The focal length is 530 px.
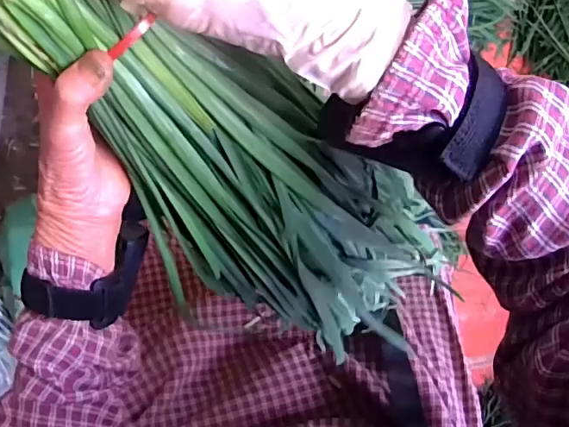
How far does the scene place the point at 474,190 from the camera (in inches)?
9.22

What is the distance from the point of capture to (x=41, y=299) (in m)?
0.292

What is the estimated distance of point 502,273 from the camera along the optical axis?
0.959ft

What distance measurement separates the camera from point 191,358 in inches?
21.38

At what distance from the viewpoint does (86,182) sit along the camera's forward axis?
0.287 m

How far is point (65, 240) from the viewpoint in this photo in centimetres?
29.5

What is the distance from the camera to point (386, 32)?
0.205 m

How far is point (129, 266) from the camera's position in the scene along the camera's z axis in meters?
0.359
